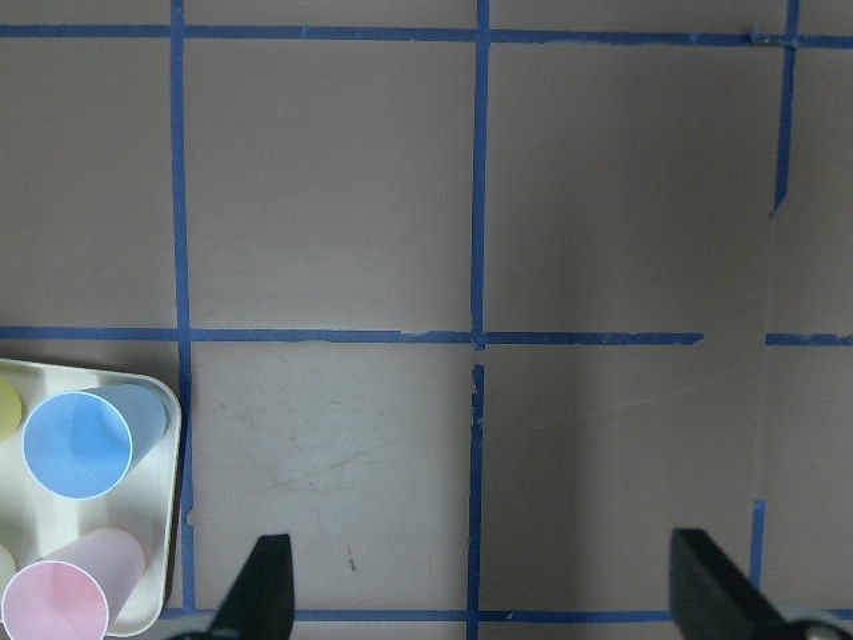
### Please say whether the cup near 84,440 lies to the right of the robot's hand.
Nope.

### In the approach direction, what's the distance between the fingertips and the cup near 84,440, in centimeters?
30.6 centimeters.

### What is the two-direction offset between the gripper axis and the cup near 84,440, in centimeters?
Left by 28.0 centimeters, down by 6.9 centimeters.

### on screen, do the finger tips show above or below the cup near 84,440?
Below.

